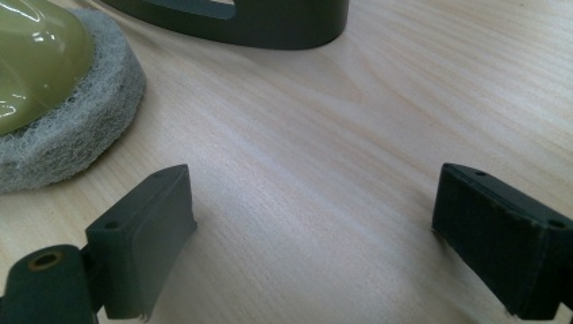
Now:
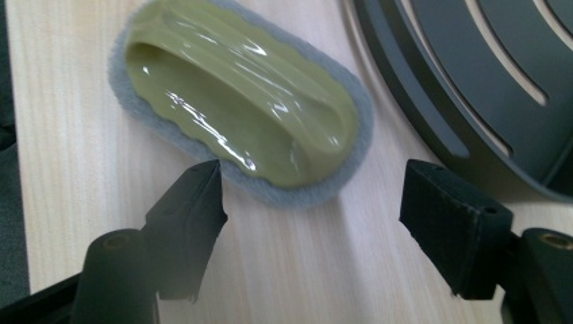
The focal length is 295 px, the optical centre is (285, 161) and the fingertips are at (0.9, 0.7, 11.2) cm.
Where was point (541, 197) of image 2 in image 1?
out of view
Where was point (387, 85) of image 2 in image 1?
[142, 21]
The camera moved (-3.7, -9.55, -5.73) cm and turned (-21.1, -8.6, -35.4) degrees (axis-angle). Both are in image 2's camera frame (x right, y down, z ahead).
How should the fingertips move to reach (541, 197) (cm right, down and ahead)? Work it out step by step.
Same point in image 1: out of view, so can't triangulate
Estimated depth ~ 12.7 cm
Right of the camera = (x - centre x) * depth / focal length = (541 - 285) * 12.7 / 295 = 11.0 cm
Down from the camera = (y - centre y) * depth / focal length = (197 - 161) * 12.7 / 295 = 1.5 cm
From the fingertips = (right, down, depth) - fingertips = (11.0, 1.5, 12.7) - (0.9, 0.7, 11.2) = (10.1, 0.8, 1.5) cm
Between the fingers? no
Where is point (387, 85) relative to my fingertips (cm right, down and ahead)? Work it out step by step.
Same point in image 1: (142, 21)
Lens distortion: small
Corrected for the turn = (142, 21) rotated by (21.1, 8.6, 35.4) degrees = (328, -203)
Disparity in y = -203 - 85 = -288 px
Pixels from centre = -203 - 161 = -364 px
Depth = (focal length * move down - pixels from centre * move ahead) / disparity = (295 * (-9.55) - (-364) * (-5.73)) / (-288) = (-2817.25 - 2085.72) / (-288) = -4902.97 / (-288) = 17.0 cm
Right of the camera = (x - centre x) * depth / focal length = (387 - 285) * 17.0 / 295 = 5.9 cm
Down from the camera = (y - centre y) * depth / focal length = (85 - 161) * 17.0 / 295 = -4.4 cm
From the fingertips = (right, down, depth) - fingertips = (5.9, -4.4, 17.0) - (0.9, 0.7, 11.2) = (5.0, -5.1, 5.8) cm
Between the fingers? no
